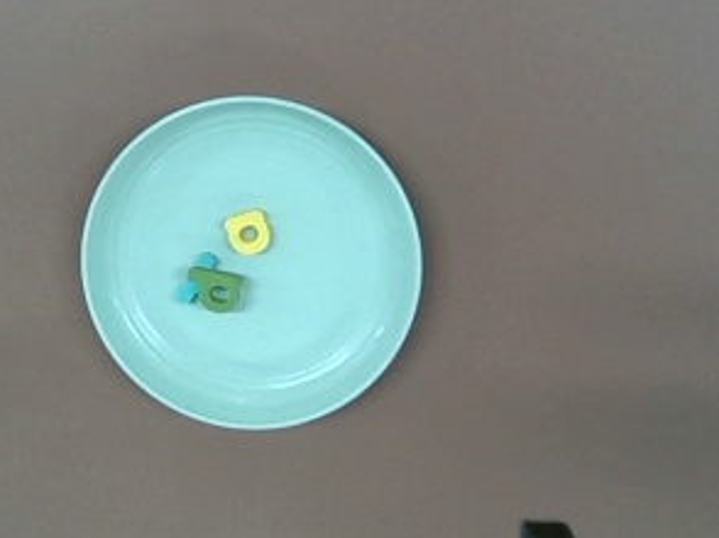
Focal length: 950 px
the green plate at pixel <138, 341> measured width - 20cm
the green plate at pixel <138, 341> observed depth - 58cm
